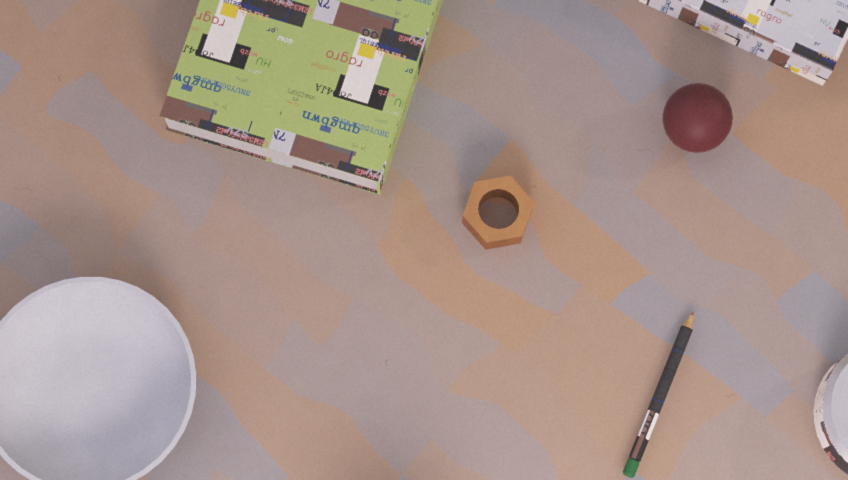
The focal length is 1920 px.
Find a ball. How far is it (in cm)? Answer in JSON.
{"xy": [697, 117], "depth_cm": 115.7}
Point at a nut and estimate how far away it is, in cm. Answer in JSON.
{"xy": [502, 191], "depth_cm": 117.3}
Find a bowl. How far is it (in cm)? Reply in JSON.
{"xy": [92, 382], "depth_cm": 115.7}
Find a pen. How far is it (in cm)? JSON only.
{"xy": [658, 398], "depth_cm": 115.4}
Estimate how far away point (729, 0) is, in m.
1.186
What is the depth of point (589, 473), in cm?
115.2
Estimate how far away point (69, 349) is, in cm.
116.1
